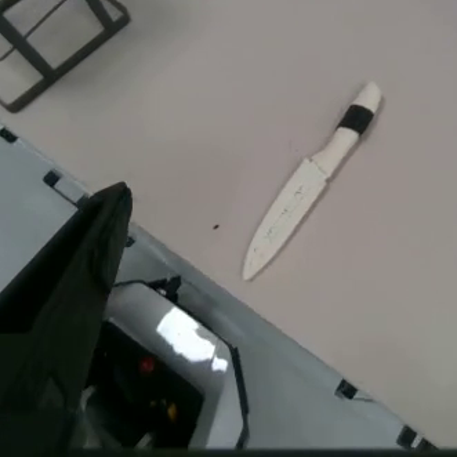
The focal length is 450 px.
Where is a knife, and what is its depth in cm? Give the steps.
Position in the image: (305, 187)
Edge pixels: (243, 273), (376, 86)
Size in pixels = sqrt((376 - 243)**2 + (273 - 86)**2) = 229 px
Actual size ~ 19.4 cm
Depth = focal length * actual size / size in pixels = 450 * 19.4 / 229 = 38.1 cm
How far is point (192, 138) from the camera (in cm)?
39.6
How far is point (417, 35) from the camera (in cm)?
41.4
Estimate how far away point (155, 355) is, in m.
0.89
